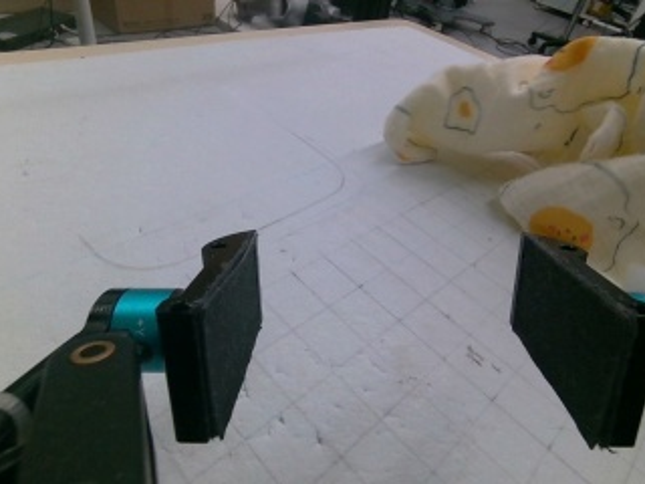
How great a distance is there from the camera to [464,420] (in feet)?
0.503

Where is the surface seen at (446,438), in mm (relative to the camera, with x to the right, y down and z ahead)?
(43, 67, 147)

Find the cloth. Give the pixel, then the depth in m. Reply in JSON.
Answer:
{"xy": [613, 152], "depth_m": 0.232}

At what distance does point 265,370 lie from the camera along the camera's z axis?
157 millimetres

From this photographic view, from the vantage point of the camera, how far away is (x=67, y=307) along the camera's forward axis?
6.50 inches

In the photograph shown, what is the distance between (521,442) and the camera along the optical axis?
150mm

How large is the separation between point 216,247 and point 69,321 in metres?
0.099

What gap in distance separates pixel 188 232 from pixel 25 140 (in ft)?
0.382

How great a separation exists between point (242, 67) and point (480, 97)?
20.0 centimetres

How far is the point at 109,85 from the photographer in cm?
30.2

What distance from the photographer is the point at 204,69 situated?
348 mm

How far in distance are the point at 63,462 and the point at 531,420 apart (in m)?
0.158

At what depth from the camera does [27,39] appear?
5.773ft

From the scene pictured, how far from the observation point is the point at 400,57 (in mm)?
452

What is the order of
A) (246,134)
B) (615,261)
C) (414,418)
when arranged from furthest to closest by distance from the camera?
(246,134) → (615,261) → (414,418)

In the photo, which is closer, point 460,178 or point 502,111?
point 502,111

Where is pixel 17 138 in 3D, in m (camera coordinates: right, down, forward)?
(-0.164, -0.056, 0.241)

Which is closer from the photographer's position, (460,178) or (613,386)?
(613,386)
